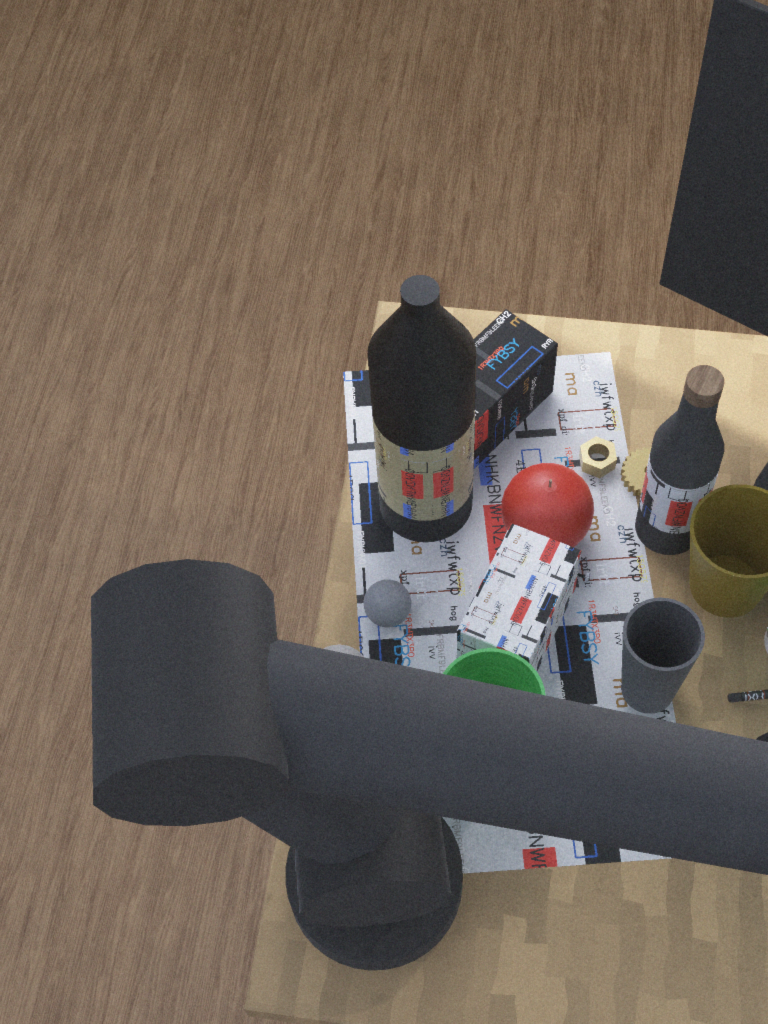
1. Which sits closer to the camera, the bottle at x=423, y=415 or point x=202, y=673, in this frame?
Point x=202, y=673
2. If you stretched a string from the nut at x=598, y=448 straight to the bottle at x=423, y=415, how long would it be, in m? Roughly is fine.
0.3 meters
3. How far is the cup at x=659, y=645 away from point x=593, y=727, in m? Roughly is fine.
0.4 meters
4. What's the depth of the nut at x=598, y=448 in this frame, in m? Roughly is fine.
1.4 meters
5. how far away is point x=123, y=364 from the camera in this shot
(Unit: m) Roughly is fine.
2.4 meters
